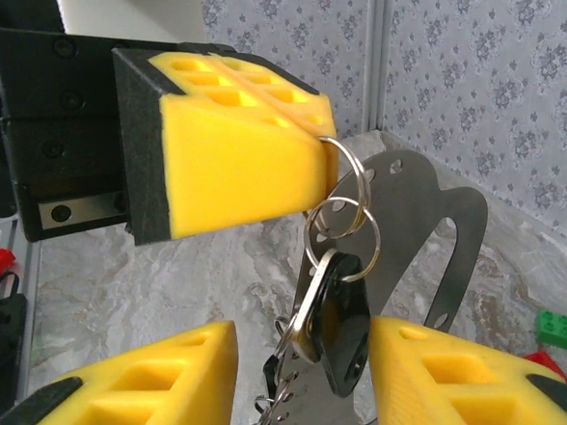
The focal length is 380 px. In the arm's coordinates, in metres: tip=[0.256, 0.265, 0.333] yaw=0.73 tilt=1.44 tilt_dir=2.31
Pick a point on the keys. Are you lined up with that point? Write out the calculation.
Keys: pixel (338, 334)
Where the gripper would land if lowered straight down: (303, 336)
Error right in the image ≈ 0.009 m
Error up in the image ≈ 0.003 m
Image right, in the arm's axes = (cos(yaw), sin(yaw)) = (cos(0.73), sin(0.73)) = (0.745, 0.667)
Image up, in the arm's axes = (-sin(yaw), cos(yaw)) = (-0.667, 0.745)
Move = error right * image right + error up * image up = 0.009 * (0.745, 0.667) + 0.003 * (-0.667, 0.745) = (0.005, 0.008) m
New position = tip + move = (0.256, 0.265) + (0.005, 0.008) = (0.261, 0.273) m
Distance to move = sqrt(0.005^2 + 0.008^2) = 0.009 m
Lined up (within 0.02 m)? 0.009 < 0.02, so yes
